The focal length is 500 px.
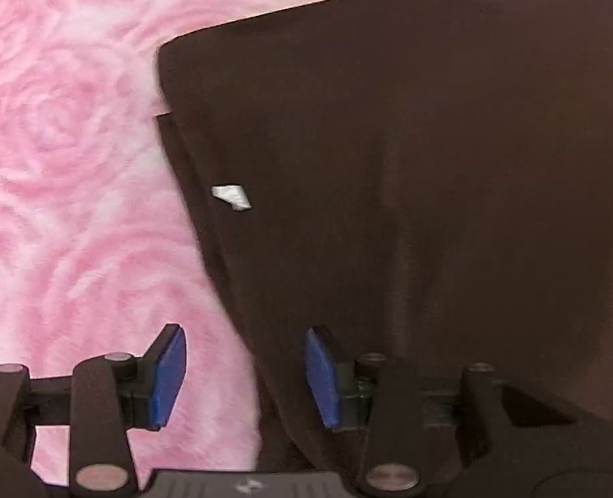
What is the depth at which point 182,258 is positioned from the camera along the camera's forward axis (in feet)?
0.727

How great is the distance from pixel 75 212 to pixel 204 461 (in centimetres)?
13.2

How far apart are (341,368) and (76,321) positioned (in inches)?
5.85

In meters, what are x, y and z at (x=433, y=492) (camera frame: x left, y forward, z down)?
(-0.019, 0.063, 0.034)

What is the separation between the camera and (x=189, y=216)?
223 millimetres

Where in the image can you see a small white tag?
(232,197)

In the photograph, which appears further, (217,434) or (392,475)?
(217,434)

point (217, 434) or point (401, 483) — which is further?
point (217, 434)

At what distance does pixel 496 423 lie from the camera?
7.6cm

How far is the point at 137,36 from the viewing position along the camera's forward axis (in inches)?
10.07

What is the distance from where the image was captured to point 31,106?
0.777 ft

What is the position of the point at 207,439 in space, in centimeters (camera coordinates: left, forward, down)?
(4.1, 19.9, 8.2)

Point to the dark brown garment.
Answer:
(491, 191)

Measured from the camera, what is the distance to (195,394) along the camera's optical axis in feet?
0.670

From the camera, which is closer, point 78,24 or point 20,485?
point 20,485

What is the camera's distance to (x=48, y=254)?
0.706 feet

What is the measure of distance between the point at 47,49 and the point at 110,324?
17.1 cm

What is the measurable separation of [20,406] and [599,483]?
0.320 feet

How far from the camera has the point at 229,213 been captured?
0.205 metres
